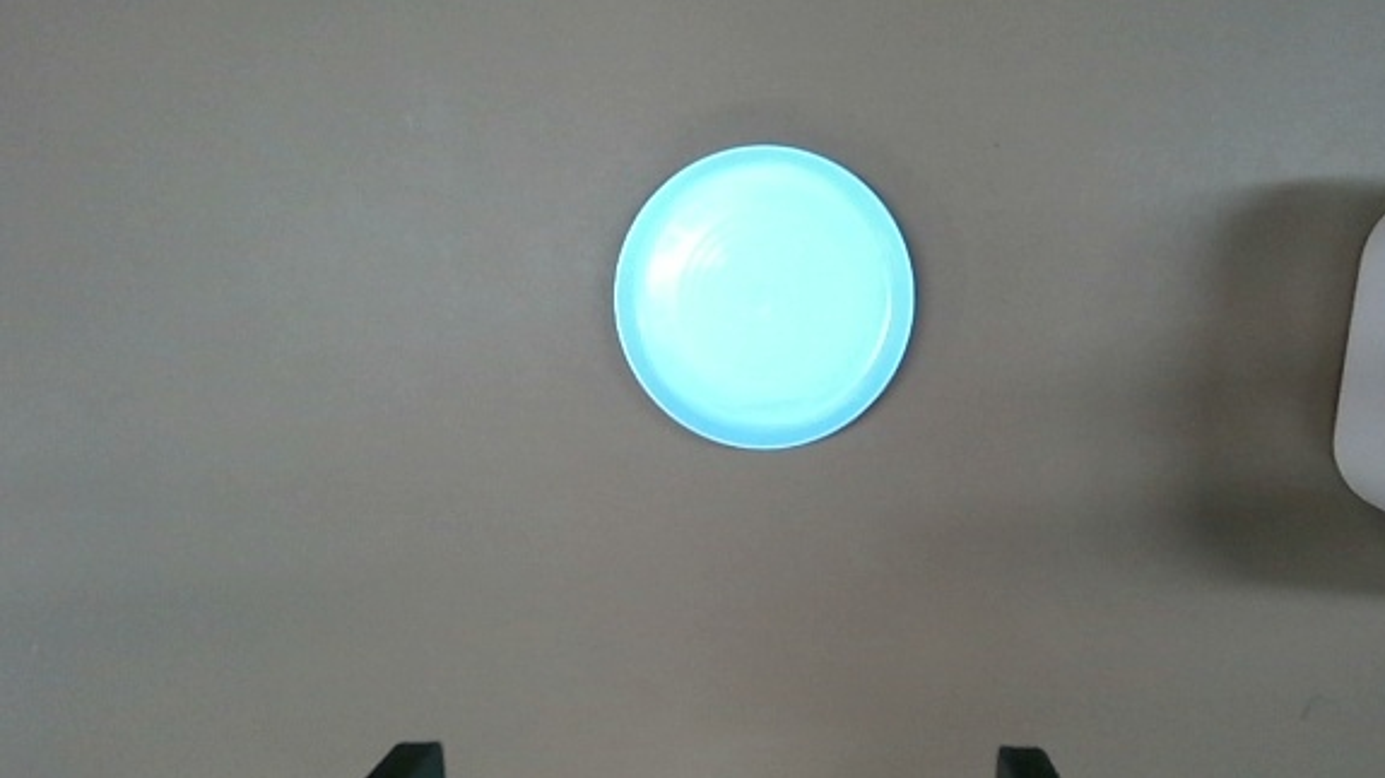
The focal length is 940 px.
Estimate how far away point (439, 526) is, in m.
0.625
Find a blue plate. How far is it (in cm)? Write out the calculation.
Pixel: (762, 273)
Endpoints: (658, 191), (871, 404)
Size in the image = sqrt((871 - 658)**2 + (404 - 191)**2) = 301 px
Actual size ~ 18.6 cm
Distance from the camera = focal length * actual size / size in the image = 940 * 18.6 / 301 = 58.1 cm
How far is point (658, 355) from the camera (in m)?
0.593
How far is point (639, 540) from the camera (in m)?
0.620
